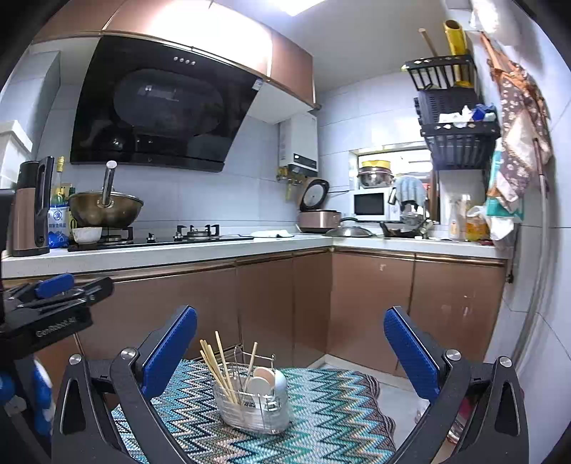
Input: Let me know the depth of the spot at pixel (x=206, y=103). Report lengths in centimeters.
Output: 83.4
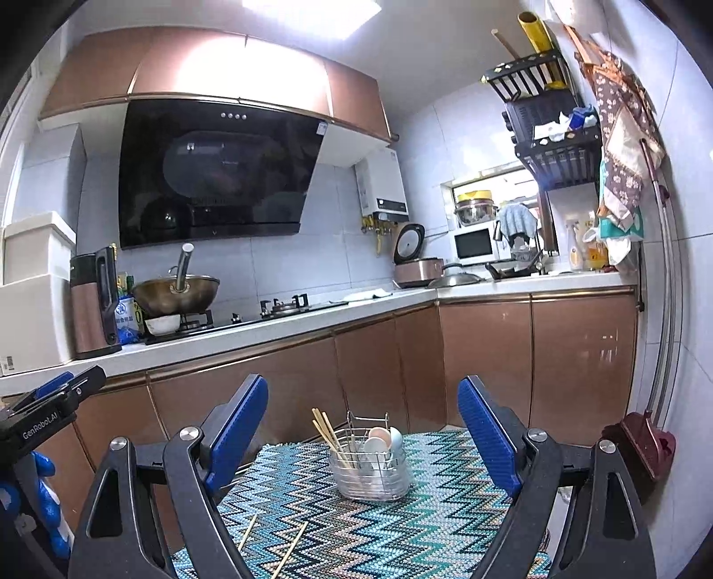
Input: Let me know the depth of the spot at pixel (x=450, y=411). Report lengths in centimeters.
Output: 128.5
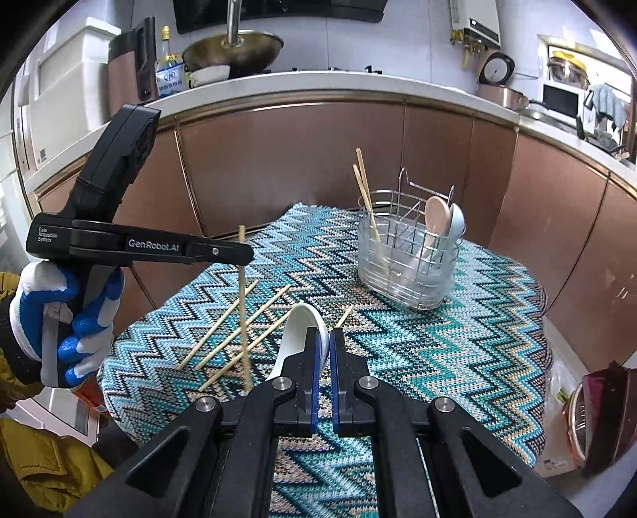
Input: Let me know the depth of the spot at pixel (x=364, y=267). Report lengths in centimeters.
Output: 36.3
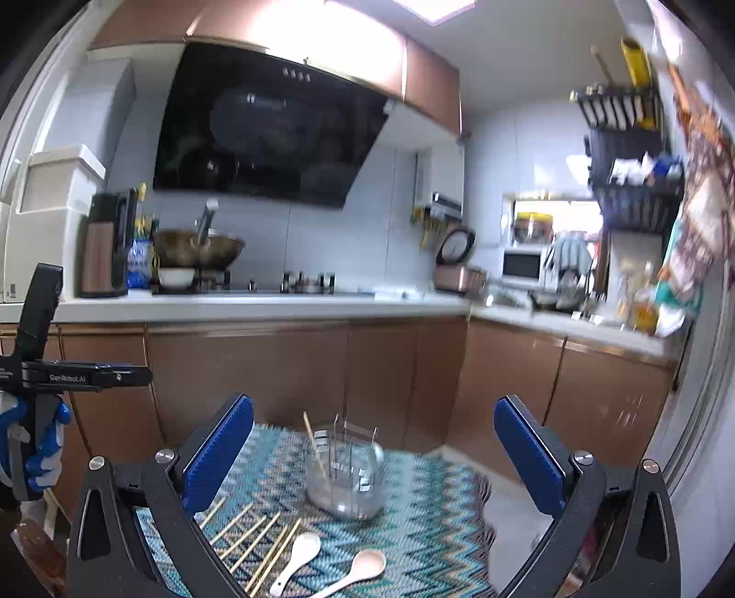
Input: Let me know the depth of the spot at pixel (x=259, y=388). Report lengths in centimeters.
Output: 69.5
